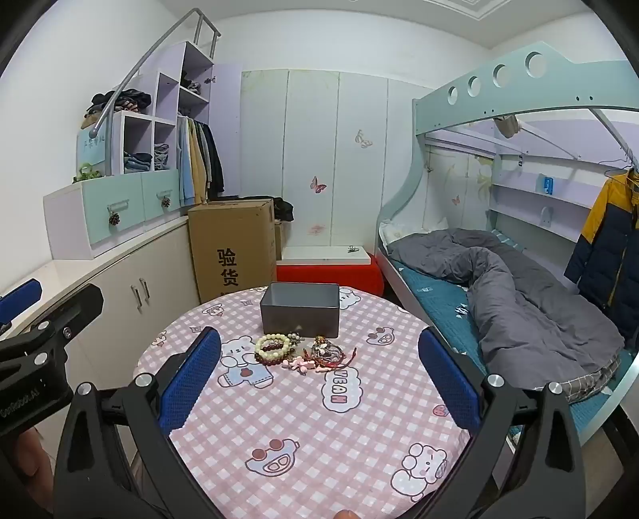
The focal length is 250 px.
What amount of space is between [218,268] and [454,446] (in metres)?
1.33

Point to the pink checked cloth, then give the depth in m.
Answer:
(312, 419), 0.276 m

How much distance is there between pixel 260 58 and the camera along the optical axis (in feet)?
4.77

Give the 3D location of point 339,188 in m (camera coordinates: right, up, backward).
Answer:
(0.162, 0.561, -1.872)

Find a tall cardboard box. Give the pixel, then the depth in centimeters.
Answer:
(231, 251), 127.0 centimeters

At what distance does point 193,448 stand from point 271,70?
7.126 feet

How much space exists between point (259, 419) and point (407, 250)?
1.51 metres

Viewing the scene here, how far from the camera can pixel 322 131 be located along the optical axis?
5.612ft

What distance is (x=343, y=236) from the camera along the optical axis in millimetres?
2007

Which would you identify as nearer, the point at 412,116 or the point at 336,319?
the point at 336,319

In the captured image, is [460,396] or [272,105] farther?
[272,105]

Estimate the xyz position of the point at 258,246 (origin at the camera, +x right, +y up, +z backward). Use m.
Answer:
(-0.315, 0.071, -1.274)

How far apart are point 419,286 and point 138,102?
176.4 centimetres

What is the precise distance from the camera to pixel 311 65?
1.51 m

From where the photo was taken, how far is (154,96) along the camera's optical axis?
0.84m

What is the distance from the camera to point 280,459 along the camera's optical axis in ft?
0.70

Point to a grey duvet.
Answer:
(518, 291)

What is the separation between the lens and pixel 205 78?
4.576 ft

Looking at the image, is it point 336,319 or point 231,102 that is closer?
point 336,319

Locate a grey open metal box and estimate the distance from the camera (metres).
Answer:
[300,309], 0.429 metres

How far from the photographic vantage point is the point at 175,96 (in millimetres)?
1044
